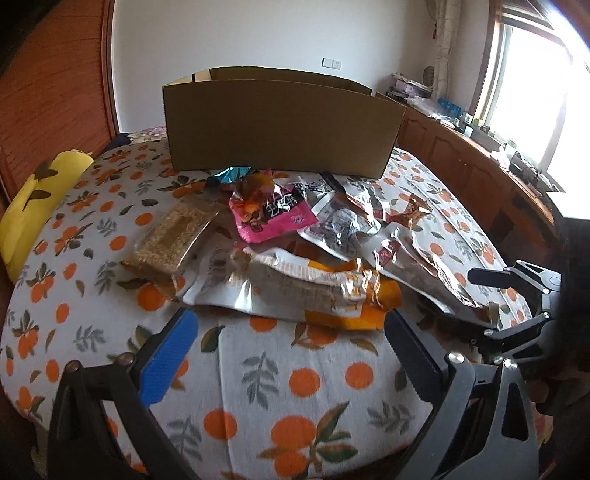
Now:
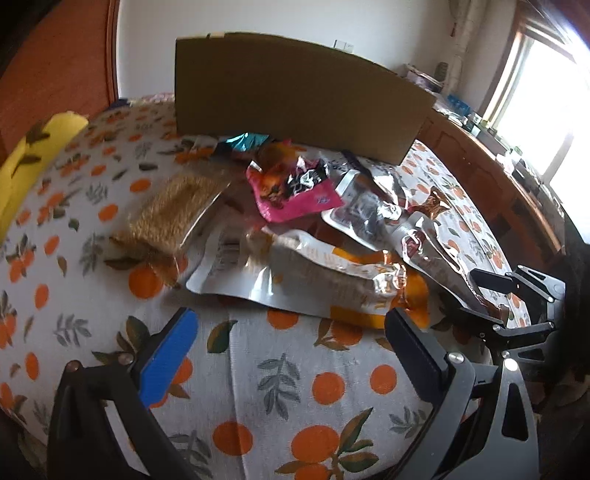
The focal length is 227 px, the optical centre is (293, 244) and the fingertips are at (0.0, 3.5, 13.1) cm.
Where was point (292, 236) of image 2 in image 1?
[269, 254]
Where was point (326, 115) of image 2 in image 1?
[303, 142]
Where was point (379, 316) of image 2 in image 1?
[350, 318]
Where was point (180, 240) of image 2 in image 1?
[177, 262]
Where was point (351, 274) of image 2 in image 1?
[320, 282]
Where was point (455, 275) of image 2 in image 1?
[432, 278]
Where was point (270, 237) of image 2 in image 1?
[248, 256]
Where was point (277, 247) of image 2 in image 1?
[254, 264]
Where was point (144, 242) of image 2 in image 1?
[148, 266]
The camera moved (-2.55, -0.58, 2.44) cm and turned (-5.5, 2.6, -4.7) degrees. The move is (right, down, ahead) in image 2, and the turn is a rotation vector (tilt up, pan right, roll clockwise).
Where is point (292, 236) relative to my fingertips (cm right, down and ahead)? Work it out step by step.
In image 1: (269, 254)
Lens distortion: small
With the camera's turn undone = (269, 254) rotated by (5.5, -2.6, 4.7) degrees = (259, 230)
Parallax in x = 259 - 292 = -33 px
Pixels from centre = 259 - 293 = -34 px
Depth = (focal length · move right - pixels from centre · move ahead) / parallax = (227 · (-2.55) - (-34) · 2.44) / (-33) = (-578.85 - (-82.96)) / (-33) = -495.89 / (-33) = 15.0 cm
Right of the camera = (x - centre x) · depth / focal length = (292 - 293) · 15.0 / 227 = -0.1 cm
Down from the camera = (y - centre y) · depth / focal length = (236 - 244) · 15.0 / 227 = -0.5 cm
Offset = (right, down, depth) - fingertips = (-0.1, -0.5, 15.0) - (0.0, 3.5, 13.1) = (-0.1, -4.0, 1.9) cm
Between the fingers? no
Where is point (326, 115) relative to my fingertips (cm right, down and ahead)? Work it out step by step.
In image 1: (303, 142)
Lens distortion: too large to triangulate
Estimated depth ≈ 22.6 cm
Right of the camera ≈ 3.7 cm
Down from the camera ≈ -14.6 cm
Offset = (right, down, depth) - fingertips = (3.7, -14.6, 22.6) - (0.0, 3.5, 13.1) = (3.7, -18.1, 9.5) cm
Between the fingers? no
